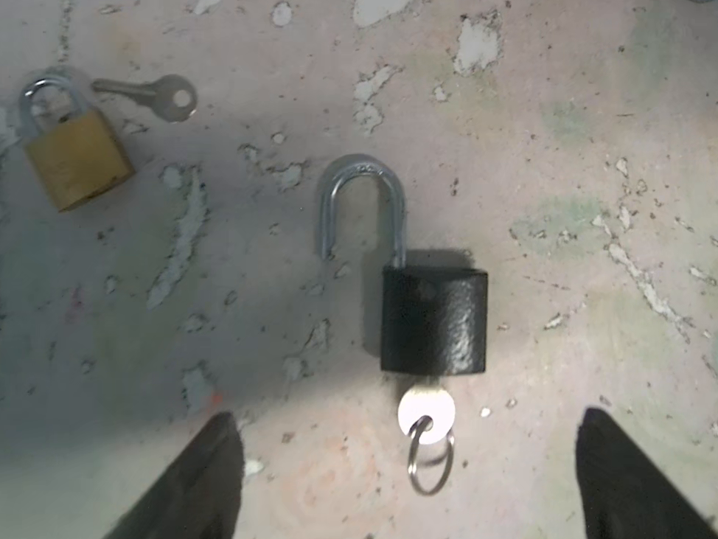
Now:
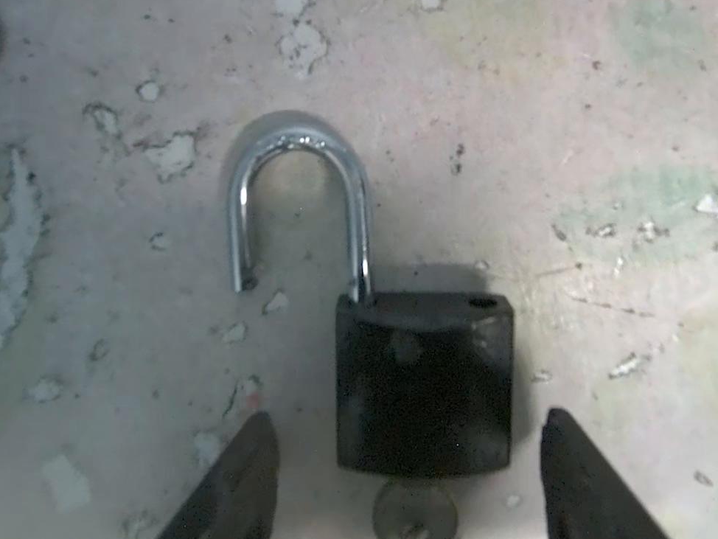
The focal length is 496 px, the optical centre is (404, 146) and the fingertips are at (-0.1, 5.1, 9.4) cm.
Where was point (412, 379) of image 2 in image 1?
[429, 311]
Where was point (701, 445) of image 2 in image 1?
[603, 377]
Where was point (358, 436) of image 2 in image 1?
[395, 349]
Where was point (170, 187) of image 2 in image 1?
[285, 196]
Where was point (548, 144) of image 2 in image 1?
[506, 180]
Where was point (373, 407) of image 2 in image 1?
[405, 329]
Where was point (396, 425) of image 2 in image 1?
[419, 340]
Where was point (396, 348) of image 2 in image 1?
[421, 290]
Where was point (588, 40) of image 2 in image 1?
[528, 123]
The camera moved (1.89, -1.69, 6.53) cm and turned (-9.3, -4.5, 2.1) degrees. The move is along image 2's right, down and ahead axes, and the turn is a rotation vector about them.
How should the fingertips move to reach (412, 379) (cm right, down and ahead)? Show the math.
In image 1: (429, 311)
Lens distortion: small
With the camera's turn undone = (429, 311) rotated by (9.3, 4.5, -2.1) degrees = (471, 225)
Disparity in y = 225 - 379 = -154 px
Pixels from centre = 225 - 146 = 79 px
Depth = (focal length × move down - pixels from centre × move ahead) / disparity = (496 × (-1.69) - 79 × 6.53) / (-154) = (-838.24 - 515.87) / (-154) = -1354.11 / (-154) = 8.8 cm
Right of the camera ≈ 0.2 cm
Down from the camera ≈ 3.8 cm
Offset = (right, down, depth) - fingertips = (0.2, 3.8, 8.8) - (-0.1, 5.1, 9.4) = (0.3, -1.3, -0.6) cm
Between the fingers? maybe
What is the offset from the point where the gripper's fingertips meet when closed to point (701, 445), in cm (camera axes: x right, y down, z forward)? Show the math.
In image 1: (603, 377)
Lens distortion: small
With the camera's turn undone = (603, 377) rotated by (9.3, 4.5, -2.1) degrees = (643, 284)
Disparity in y = 284 - 445 = -161 px
Pixels from centre = 284 - 146 = 138 px
Depth = (focal length × move down - pixels from centre × move ahead) / disparity = (496 × (-1.69) - 138 × 6.53) / (-161) = (-838.24 - 901.14) / (-161) = -1739.38 / (-161) = 10.8 cm
Right of the camera ≈ 6.5 cm
Down from the camera ≈ 6.1 cm
Offset = (right, down, depth) - fingertips = (6.5, 6.1, 10.8) - (-0.1, 5.1, 9.4) = (6.6, 1.0, 1.4) cm
Between the fingers? no
